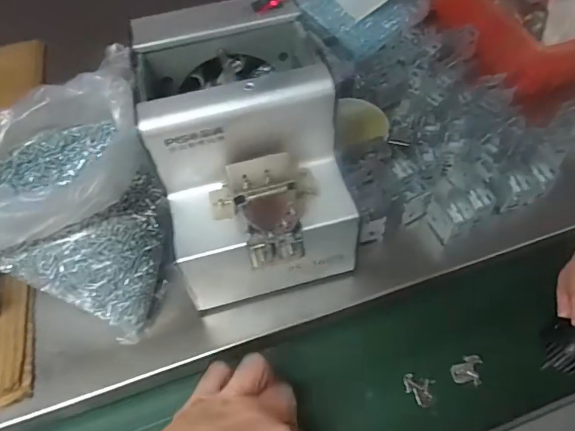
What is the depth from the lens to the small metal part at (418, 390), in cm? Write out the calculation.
Edges: (422, 378), (422, 407)
Actual size parallel to the image plane ≈ 2.2 cm
Size in pixels = 407 - 378 = 29 px
Focal length ≈ 460 px
Depth = focal length · actual size / size in pixels = 460 · 2.2 / 29 = 34.9 cm
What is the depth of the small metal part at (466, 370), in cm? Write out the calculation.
Edges: (450, 372), (478, 372)
Actual size parallel to the image plane ≈ 2.1 cm
Size in pixels = 478 - 450 = 28 px
Depth = focal length · actual size / size in pixels = 460 · 2.1 / 28 = 34.5 cm
